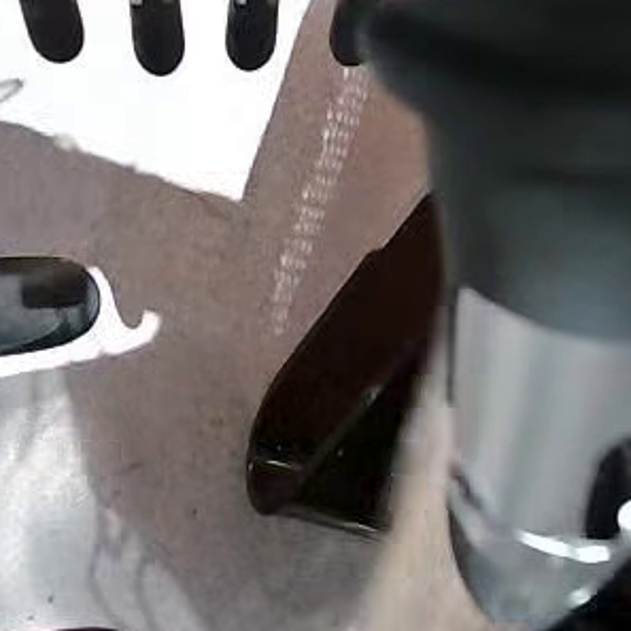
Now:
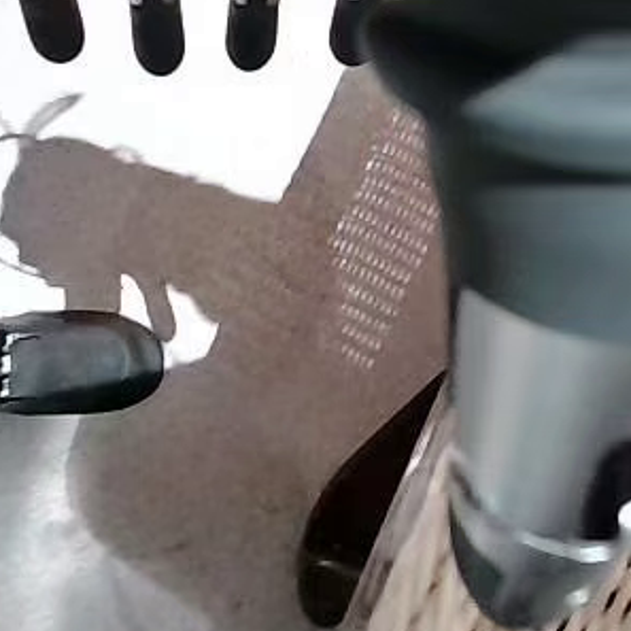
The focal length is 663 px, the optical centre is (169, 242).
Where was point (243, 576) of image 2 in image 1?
[195, 485]
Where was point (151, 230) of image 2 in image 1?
[74, 170]
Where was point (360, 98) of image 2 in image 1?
hidden
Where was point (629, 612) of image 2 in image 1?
hidden
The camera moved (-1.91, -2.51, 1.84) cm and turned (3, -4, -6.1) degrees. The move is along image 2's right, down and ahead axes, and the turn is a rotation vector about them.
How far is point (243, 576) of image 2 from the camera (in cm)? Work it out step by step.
Match in image 1: (195, 485)
Lens distortion: small
Without the rotation = (195, 485) rotated by (-3, 4, 6.1) degrees = (214, 530)
Parallax in y = 530 - 576 = -46 px
Pixels from centre = 530 - 242 = 288 px
Depth = (focal length × move down - pixels from centre × move ahead) / parallax = (663 × (-2.51) - 288 × 1.84) / (-46) = (-1664.13 - 529.92) / (-46) = -2194.05 / (-46) = 47.7 cm
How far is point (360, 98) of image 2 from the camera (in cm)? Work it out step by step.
Match in image 1: hidden, so can't triangulate
Estimated depth ≈ 53.2 cm
